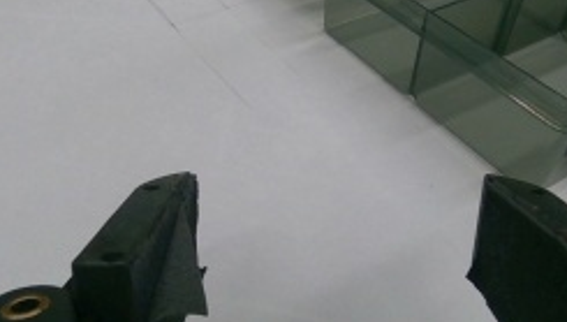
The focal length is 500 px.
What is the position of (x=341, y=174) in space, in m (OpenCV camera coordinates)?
(0.021, 0.005, 0.181)

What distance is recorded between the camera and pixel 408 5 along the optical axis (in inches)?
7.31

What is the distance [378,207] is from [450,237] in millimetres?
25

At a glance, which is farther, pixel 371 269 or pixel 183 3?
pixel 183 3

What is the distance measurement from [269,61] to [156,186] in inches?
5.69

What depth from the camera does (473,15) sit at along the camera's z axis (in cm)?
19.5

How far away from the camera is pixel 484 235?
9.4 centimetres

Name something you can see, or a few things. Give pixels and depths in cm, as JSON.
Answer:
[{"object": "open grey box", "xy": [538, 59], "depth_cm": 22.9}]

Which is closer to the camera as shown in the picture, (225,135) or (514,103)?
(514,103)

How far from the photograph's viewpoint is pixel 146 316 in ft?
0.241

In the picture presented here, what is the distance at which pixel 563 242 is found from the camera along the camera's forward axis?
73mm

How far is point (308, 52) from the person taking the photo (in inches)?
9.22

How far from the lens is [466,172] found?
0.182 meters

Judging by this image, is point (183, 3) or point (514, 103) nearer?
point (514, 103)

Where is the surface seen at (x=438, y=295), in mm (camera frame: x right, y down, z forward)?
(46, 40, 147)

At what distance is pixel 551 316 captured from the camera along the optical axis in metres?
0.074

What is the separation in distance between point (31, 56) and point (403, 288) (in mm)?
191

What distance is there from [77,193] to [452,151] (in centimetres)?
13.6
